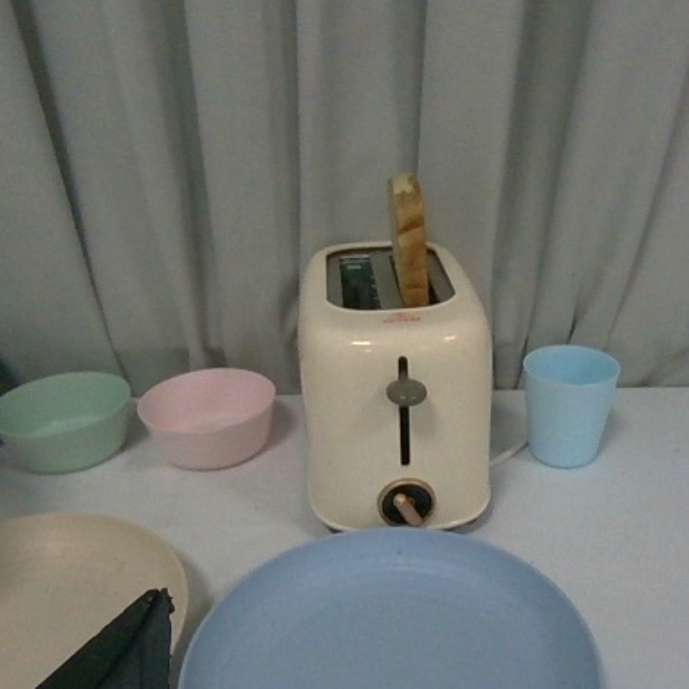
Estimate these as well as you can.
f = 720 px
(1) Do you know how wide the pink bowl is?
(1) 21.8 centimeters
(2) 43.5 centimeters
(3) 11.0 centimeters
Solution: 3
(2) What's the distance from my viewpoint to the pink bowl?
(1) 135.8 centimeters
(2) 274.5 centimeters
(3) 67.2 centimeters
Solution: 3
